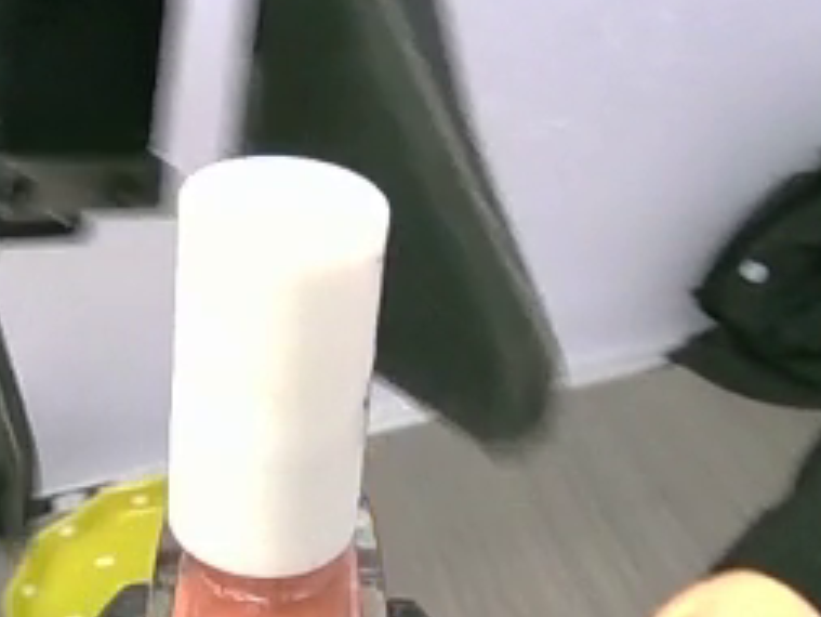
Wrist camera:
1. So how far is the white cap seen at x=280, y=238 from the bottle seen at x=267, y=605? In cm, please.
3.2 cm
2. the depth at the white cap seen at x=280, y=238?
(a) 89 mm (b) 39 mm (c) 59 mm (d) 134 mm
(a) 89 mm
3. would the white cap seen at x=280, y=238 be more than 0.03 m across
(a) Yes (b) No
(b) No
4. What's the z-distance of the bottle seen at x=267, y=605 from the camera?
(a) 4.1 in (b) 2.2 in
(a) 4.1 in
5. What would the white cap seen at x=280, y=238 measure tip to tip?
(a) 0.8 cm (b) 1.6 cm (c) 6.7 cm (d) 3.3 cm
(d) 3.3 cm
